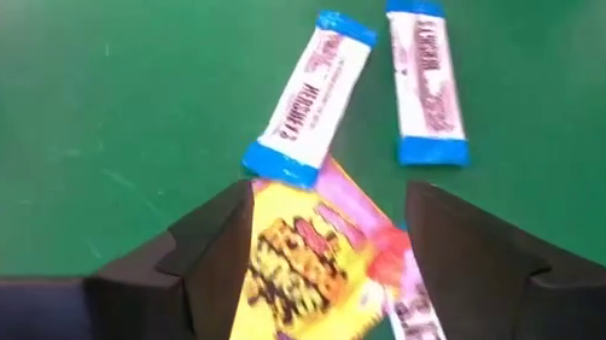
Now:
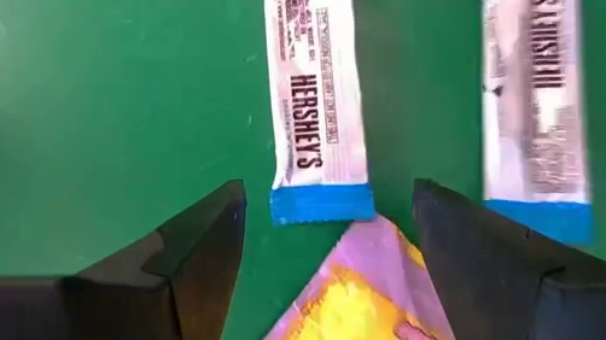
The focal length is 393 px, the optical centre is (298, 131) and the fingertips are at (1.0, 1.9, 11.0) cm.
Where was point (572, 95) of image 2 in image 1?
[446, 76]
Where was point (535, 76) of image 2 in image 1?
[423, 63]
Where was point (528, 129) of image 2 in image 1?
[423, 92]
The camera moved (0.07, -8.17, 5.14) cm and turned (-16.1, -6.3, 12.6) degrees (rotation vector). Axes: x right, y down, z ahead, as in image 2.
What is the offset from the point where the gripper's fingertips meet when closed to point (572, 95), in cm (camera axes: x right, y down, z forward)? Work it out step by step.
Same point in image 1: (446, 76)
Lens distortion: small
Without the rotation = (446, 76) rotated by (16.1, 6.3, -12.6) degrees = (484, -93)
Parallax in y = -93 − 95 = -188 px
Pixels from centre = -93 − 131 = -224 px
Depth = (focal length × move down − pixels from centre × move ahead) / parallax = (393 × (-8.17) − (-224) × 5.14) / (-188) = (-3210.81 − (-1151.36)) / (-188) = -2059.45 / (-188) = 11.0 cm
Right of the camera = (x − centre x) × depth / focal length = (572 − 298) × 11.0 / 393 = 7.7 cm
Down from the camera = (y − centre y) × depth / focal length = (95 − 131) × 11.0 / 393 = -1.0 cm
Offset = (right, down, depth) − fingertips = (7.7, -1.0, 11.0) − (1.0, 1.9, 11.0) = (6.7, -2.9, 0.0) cm
Between the fingers? no
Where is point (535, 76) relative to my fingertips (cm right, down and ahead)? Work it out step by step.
Same point in image 1: (423, 63)
Lens distortion: small
Without the rotation = (423, 63) rotated by (16.1, 6.3, -12.6) degrees = (455, -101)
Parallax in y = -101 − 76 = -177 px
Pixels from centre = -101 − 131 = -232 px
Depth = (focal length × move down − pixels from centre × move ahead) / parallax = (393 × (-8.17) − (-232) × 5.14) / (-177) = (-3210.81 − (-1192.48)) / (-177) = -2018.33 / (-177) = 11.4 cm
Right of the camera = (x − centre x) × depth / focal length = (535 − 298) × 11.4 / 393 = 6.9 cm
Down from the camera = (y − centre y) × depth / focal length = (76 − 131) × 11.4 / 393 = -1.6 cm
Offset = (right, down, depth) − fingertips = (6.9, -1.6, 11.4) − (1.0, 1.9, 11.0) = (5.9, -3.5, 0.4) cm
Between the fingers? no
